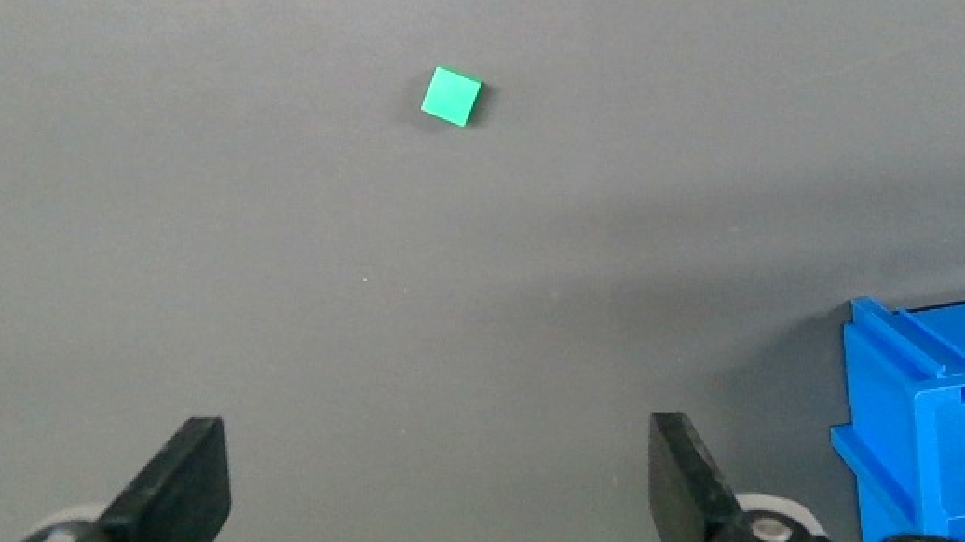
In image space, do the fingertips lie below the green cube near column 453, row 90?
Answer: yes
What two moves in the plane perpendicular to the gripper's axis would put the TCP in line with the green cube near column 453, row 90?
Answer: left by 1.5 cm, up by 10.4 cm
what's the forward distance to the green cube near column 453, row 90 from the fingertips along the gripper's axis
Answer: 38.7 cm
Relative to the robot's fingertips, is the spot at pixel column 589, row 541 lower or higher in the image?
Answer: lower
